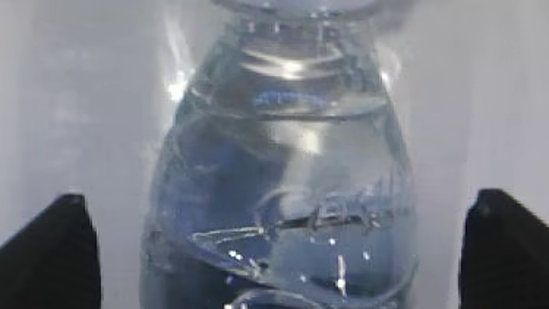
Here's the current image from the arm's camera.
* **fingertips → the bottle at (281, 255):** 0.016 m
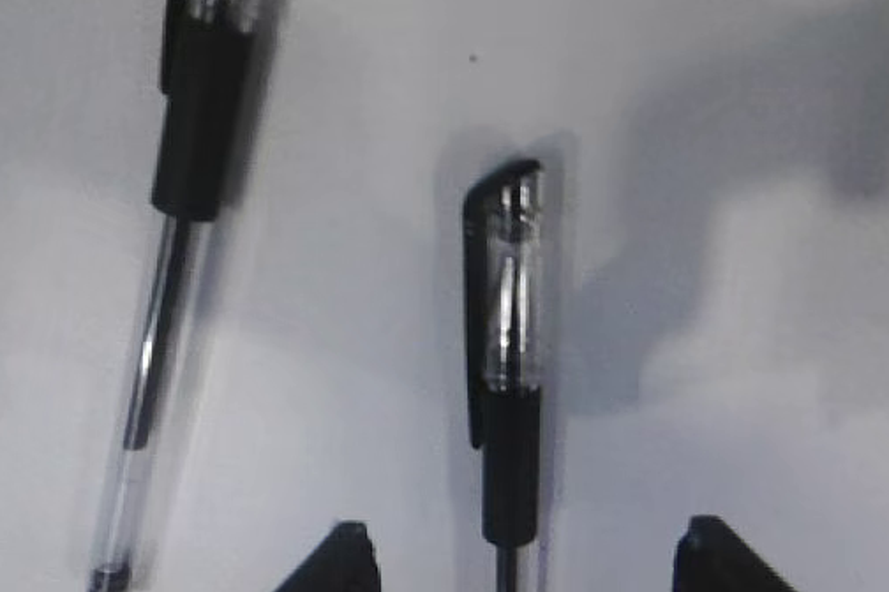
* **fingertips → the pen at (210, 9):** 0.089 m
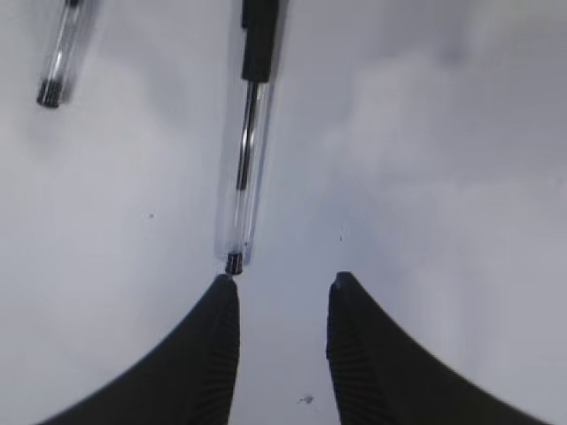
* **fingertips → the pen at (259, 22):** 0.090 m
